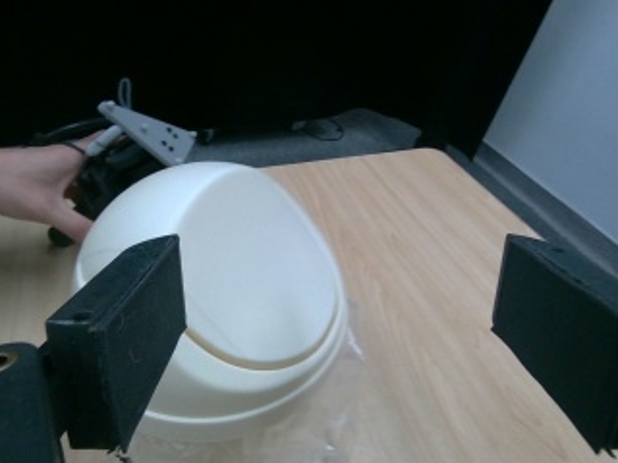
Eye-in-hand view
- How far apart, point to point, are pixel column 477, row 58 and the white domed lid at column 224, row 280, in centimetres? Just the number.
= 143.4
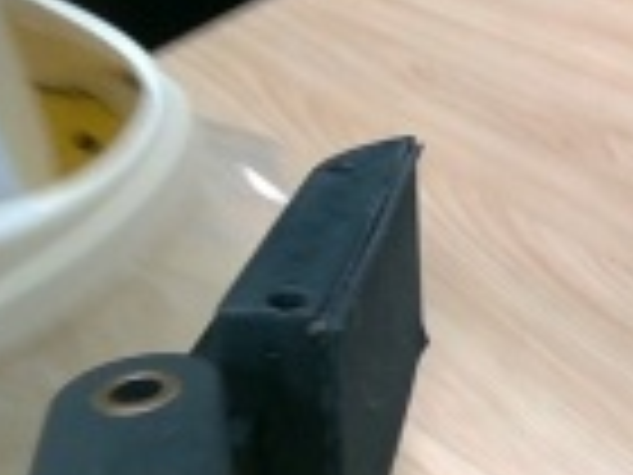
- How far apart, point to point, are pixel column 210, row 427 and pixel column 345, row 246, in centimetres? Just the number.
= 2.1
